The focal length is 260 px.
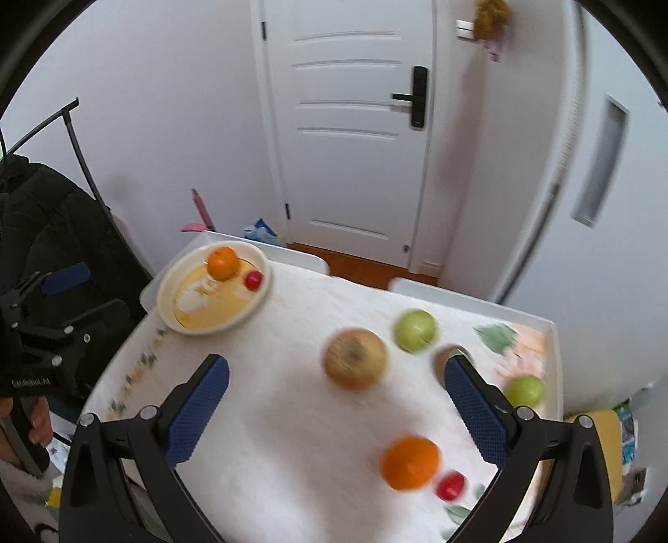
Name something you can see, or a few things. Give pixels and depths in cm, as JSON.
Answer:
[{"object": "reddish apple", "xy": [355, 358], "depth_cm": 24.7}, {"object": "small red fruit", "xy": [450, 486], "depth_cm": 17.6}]

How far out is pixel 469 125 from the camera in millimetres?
758

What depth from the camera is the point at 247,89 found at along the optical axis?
0.86m

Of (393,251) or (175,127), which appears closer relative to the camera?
(175,127)

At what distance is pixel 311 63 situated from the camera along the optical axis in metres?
0.78

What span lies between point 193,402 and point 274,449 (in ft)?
0.68

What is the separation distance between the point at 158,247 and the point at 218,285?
654 millimetres

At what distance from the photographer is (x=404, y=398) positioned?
265 millimetres

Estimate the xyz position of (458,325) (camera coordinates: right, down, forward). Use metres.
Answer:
(0.172, 0.056, 0.325)

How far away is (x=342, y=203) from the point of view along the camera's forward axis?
1288 millimetres

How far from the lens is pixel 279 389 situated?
282 mm

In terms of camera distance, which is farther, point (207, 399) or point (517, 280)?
point (517, 280)

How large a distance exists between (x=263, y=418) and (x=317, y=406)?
0.212ft

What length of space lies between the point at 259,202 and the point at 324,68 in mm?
764

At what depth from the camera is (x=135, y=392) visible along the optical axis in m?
0.26

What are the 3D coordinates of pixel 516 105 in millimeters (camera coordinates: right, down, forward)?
(351, -344, 309)

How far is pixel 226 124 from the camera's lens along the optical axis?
0.87 meters

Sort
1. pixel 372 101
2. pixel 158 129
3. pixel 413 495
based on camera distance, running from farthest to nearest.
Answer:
pixel 372 101 > pixel 158 129 > pixel 413 495
